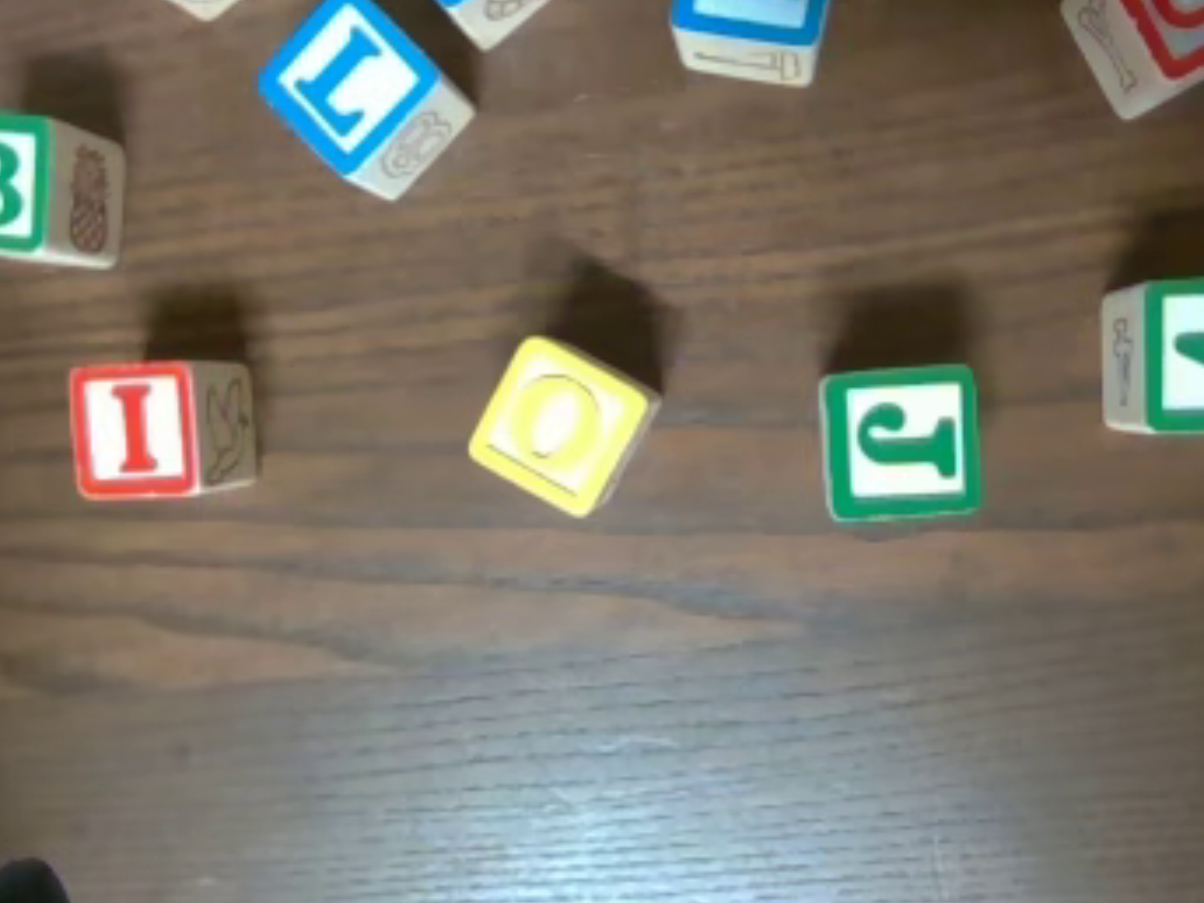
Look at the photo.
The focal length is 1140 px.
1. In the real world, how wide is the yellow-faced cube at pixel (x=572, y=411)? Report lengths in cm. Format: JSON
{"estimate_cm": 3.0}
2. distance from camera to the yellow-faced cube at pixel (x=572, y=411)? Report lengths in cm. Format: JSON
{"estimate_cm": 23.9}
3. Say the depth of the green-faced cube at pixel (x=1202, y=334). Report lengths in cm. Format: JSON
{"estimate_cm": 22.1}
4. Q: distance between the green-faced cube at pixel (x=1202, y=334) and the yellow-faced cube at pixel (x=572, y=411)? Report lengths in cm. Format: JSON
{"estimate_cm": 12.6}
